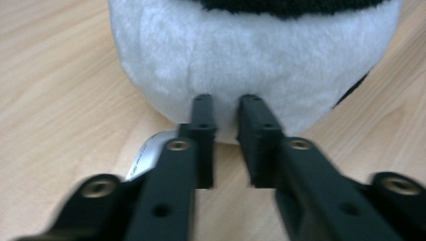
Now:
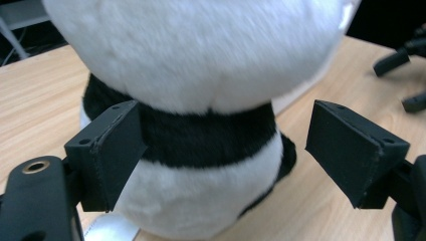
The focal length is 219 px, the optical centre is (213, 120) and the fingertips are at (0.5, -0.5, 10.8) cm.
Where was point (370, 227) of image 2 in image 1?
out of view
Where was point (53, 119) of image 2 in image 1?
[68, 33]
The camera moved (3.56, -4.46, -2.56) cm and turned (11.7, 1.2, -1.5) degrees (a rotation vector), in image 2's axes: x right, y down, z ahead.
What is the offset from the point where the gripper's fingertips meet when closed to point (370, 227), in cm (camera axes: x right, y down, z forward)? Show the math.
In image 1: out of view, so can't triangulate
Depth ≈ 17.5 cm
Right of the camera ≈ 12.7 cm
Down from the camera ≈ 8.6 cm
From the fingertips = (right, down, depth) - fingertips = (12.7, 8.6, 17.5) - (0.5, -0.5, 10.8) = (12.2, 9.1, 6.7) cm
If I closed now, would that point be between the fingertips? no
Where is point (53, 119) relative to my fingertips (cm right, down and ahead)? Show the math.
In image 1: (68, 33)
Lens distortion: small
Corrected for the turn = (68, 33) rotated by (-11.7, -1.2, 1.5) degrees = (72, 77)
Disparity in y = 77 - 119 = -42 px
Pixels from centre = 77 - 120 = -43 px
Depth = (focal length * move down - pixels from centre * move ahead) / disparity = (219 * (-4.46) - (-43) * (-2.56)) / (-42) = (-976.74 - 110.08) / (-42) = -1086.82 / (-42) = 25.9 cm
Right of the camera ≈ -19.1 cm
Down from the camera ≈ -0.1 cm
From the fingertips = (right, down, depth) - fingertips = (-19.1, -0.1, 25.9) - (0.5, -0.5, 10.8) = (-19.6, 0.4, 15.1) cm
If I closed now, would that point be between the fingertips? no
